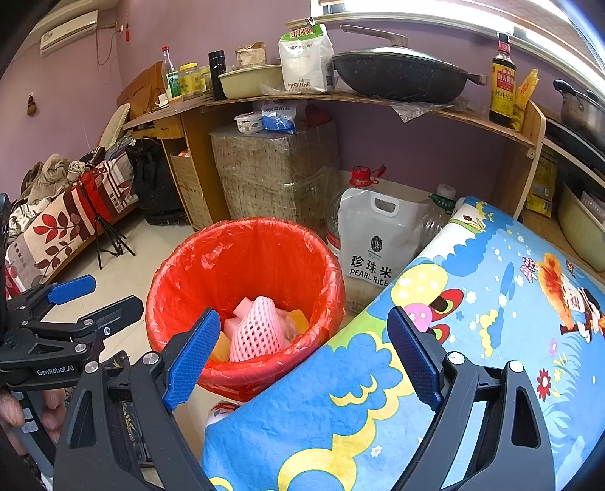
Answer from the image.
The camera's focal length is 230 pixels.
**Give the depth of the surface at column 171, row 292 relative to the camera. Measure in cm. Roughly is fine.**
Approximately 31 cm

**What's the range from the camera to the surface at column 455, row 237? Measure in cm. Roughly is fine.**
Approximately 30 cm

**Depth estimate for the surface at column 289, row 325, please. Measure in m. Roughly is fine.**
Approximately 0.37 m

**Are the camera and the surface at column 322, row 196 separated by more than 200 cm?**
No

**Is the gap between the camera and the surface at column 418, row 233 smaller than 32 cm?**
No

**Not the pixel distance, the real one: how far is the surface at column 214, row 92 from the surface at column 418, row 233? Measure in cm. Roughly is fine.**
Approximately 83 cm

